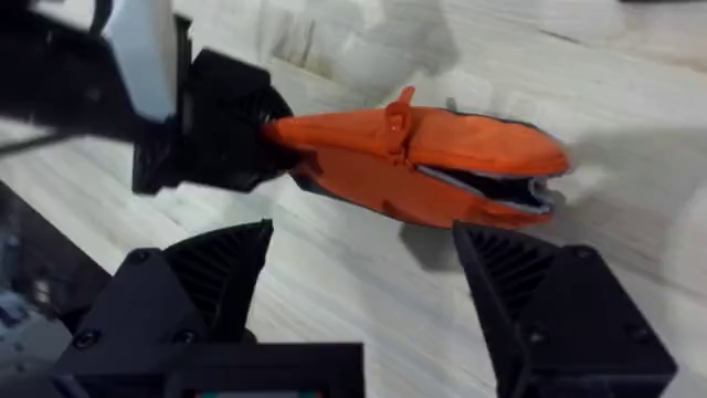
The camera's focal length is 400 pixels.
Next, the distance between the bag at pixel (442, 156) and the spot at pixel (255, 43).
275 millimeters

in the picture how much farther away the spot at pixel (622, 122) is than the spot at pixel (500, 145)
39 millimeters

Roughly how much farther back than the bag at pixel (442, 156) is the spot at pixel (255, 43)?
179 millimeters

